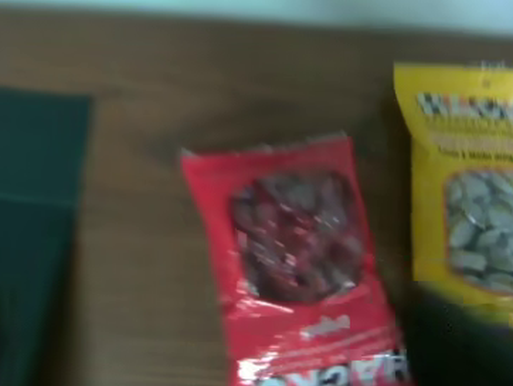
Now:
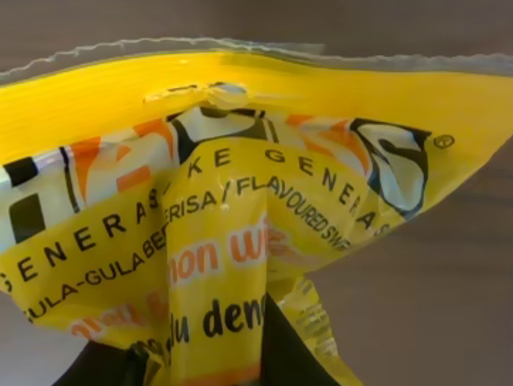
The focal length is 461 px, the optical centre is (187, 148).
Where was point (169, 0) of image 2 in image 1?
[352, 39]
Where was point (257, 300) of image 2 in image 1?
on the gripper
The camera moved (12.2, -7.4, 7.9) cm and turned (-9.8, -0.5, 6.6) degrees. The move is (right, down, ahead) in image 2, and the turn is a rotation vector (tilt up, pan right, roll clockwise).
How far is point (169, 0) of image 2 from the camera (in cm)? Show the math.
Match in image 1: (352, 39)
Lens distortion: small
With the camera's turn undone = (352, 39) rotated by (9.8, 0.5, -6.6) degrees = (348, -69)
Disparity in x = 348 - 169 = 179 px
Pixels from centre = 348 - 187 = 161 px
Depth = (focal length × move right - pixels from centre × move ahead) / disparity = (461 × 12.2 - 161 × 7.9) / 179 = (5624.2 - 1271.9) / 179 = 4352.3 / 179 = 24.3 cm
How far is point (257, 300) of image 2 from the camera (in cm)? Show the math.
Match in image 1: it moves with the camera, so can't triangulate
Estimated depth ≈ 6.2 cm
